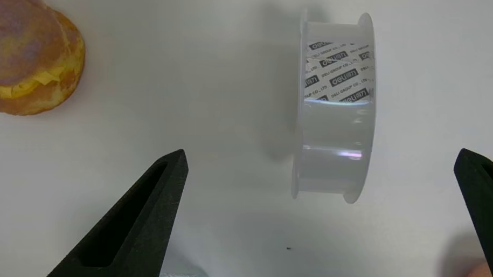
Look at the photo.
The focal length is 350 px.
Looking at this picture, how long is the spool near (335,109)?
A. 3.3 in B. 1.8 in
A
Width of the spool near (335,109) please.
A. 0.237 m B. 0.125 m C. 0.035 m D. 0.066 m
C
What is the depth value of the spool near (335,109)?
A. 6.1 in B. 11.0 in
A
